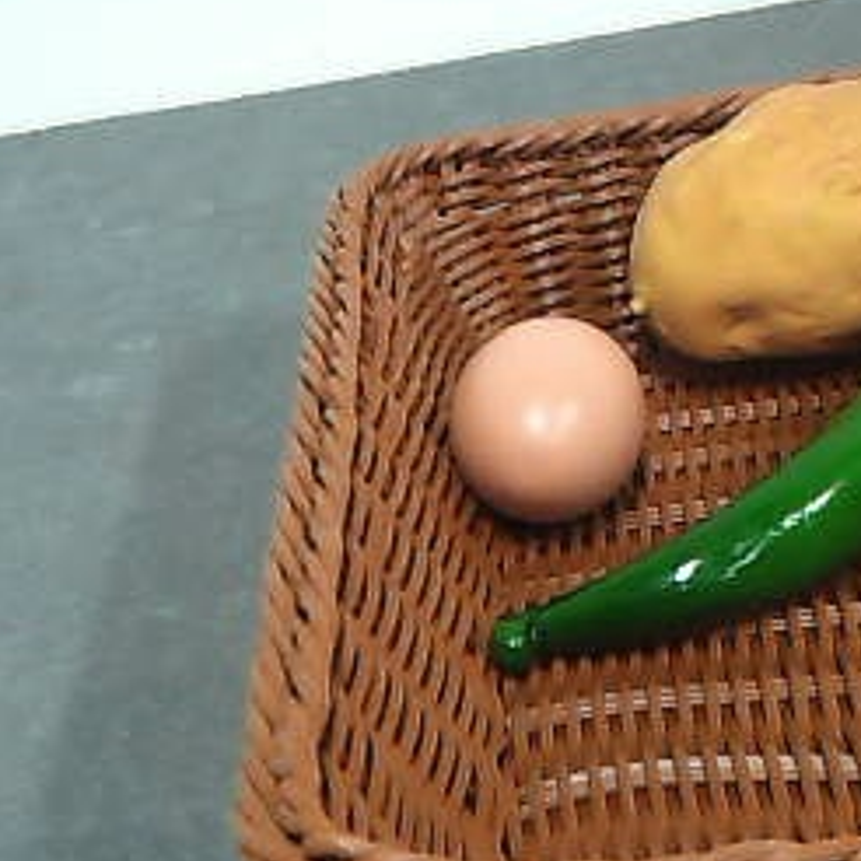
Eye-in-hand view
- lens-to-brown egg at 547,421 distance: 34 cm.
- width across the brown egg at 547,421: 5 cm.
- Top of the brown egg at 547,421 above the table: 5 cm.
